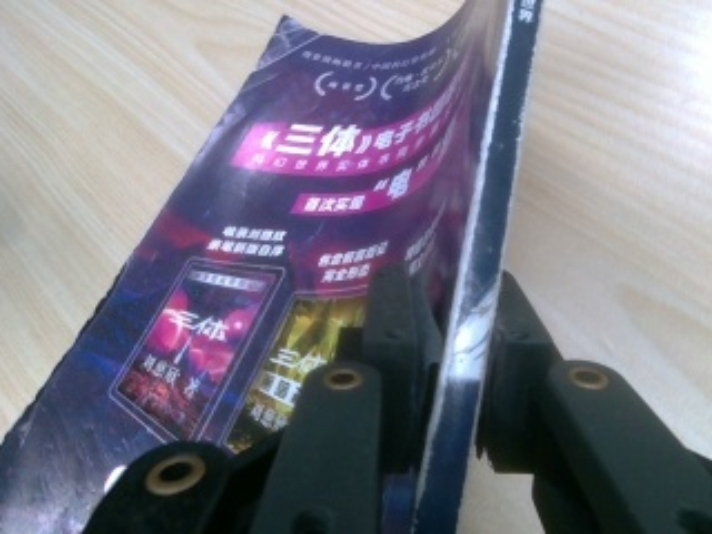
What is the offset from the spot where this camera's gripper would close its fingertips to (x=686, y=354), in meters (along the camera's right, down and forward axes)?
(0.088, 0.021, 0.034)

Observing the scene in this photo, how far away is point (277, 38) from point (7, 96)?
153mm

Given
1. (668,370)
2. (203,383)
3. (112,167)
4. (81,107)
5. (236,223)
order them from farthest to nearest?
(81,107) → (112,167) → (236,223) → (203,383) → (668,370)

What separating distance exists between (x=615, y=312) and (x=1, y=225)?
26.4 centimetres

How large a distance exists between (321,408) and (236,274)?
0.127 meters

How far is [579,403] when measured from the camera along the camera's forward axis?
0.204 feet

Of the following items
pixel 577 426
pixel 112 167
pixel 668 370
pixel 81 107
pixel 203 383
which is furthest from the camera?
pixel 81 107

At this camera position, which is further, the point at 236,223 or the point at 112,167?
the point at 112,167

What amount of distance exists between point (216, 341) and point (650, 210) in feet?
0.537

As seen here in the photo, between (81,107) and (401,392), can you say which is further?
(81,107)

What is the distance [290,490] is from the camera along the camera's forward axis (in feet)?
0.168

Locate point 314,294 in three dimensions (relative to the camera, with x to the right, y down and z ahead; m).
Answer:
(-0.014, 0.010, 0.173)

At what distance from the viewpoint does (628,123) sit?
188 millimetres

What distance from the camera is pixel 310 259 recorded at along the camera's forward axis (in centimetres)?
18.0

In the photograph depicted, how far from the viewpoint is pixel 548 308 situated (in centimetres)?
16.0

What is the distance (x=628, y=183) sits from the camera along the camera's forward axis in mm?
176

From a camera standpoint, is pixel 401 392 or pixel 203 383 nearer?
pixel 401 392

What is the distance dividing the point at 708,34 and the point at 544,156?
0.323 ft

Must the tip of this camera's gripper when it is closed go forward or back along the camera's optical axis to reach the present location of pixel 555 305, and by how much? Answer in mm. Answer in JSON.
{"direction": "forward", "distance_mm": 48}

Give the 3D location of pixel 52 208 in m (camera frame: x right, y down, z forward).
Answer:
(-0.139, -0.027, 0.232)

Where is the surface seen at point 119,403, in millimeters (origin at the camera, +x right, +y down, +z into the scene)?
(-81, 47, 172)

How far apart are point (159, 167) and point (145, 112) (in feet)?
0.130

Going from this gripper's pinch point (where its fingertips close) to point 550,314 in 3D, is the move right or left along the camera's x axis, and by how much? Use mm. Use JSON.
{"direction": "right", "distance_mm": 49}

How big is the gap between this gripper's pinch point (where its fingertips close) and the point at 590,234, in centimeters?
9.1

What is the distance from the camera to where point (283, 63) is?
239mm

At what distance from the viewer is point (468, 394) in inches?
2.72

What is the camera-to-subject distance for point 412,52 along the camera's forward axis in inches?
8.64
